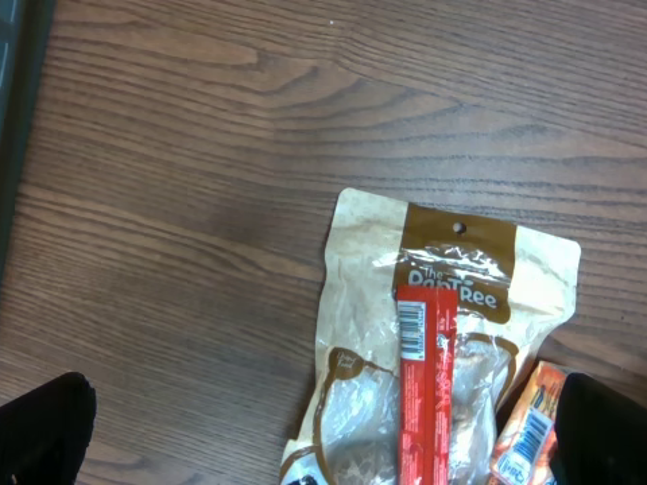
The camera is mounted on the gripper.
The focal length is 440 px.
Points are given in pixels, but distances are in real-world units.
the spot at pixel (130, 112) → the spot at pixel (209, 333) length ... 15.5 cm
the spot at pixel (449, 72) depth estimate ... 27.3 cm
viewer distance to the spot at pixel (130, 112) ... 28.5 cm
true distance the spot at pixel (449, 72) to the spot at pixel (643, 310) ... 19.4 cm
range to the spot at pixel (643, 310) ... 27.6 cm
